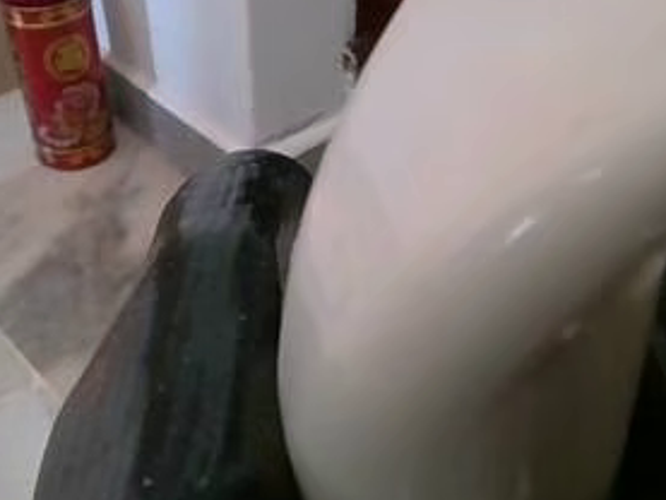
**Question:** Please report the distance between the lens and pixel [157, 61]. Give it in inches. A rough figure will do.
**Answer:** From the viewpoint of this photo, pixel [157, 61] is 42 in away.

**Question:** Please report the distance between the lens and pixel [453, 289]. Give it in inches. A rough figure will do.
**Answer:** From the viewpoint of this photo, pixel [453, 289] is 3 in away.

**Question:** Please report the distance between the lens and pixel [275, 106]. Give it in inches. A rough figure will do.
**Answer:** From the viewpoint of this photo, pixel [275, 106] is 39 in away.

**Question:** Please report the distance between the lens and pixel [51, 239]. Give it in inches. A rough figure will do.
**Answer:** From the viewpoint of this photo, pixel [51, 239] is 41 in away.

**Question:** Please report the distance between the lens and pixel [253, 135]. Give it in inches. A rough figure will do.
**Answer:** From the viewpoint of this photo, pixel [253, 135] is 39 in away.

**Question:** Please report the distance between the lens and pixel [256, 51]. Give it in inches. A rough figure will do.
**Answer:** From the viewpoint of this photo, pixel [256, 51] is 37 in away.

